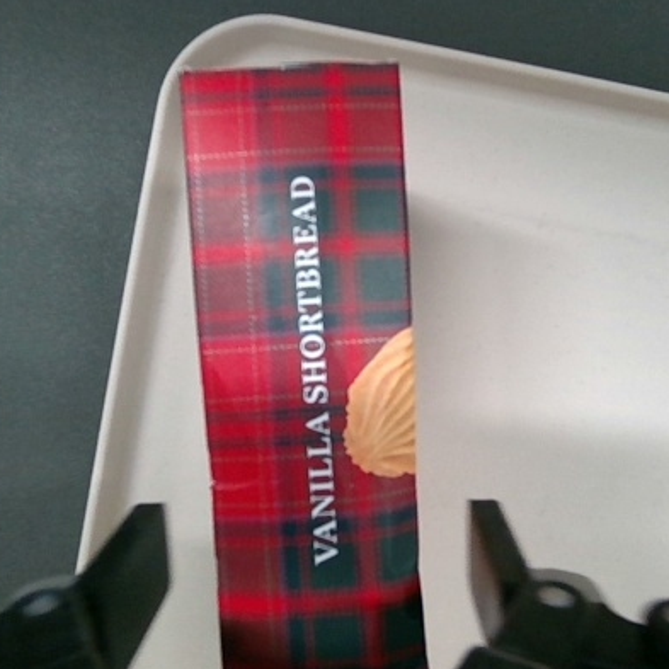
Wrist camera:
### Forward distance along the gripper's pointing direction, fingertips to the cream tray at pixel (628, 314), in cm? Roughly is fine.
7 cm

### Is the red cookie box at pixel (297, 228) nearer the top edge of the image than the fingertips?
yes

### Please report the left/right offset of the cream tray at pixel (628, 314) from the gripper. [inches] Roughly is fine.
right: 4 in

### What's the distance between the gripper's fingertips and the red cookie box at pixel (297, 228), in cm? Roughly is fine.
8 cm

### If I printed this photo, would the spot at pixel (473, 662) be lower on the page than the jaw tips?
yes

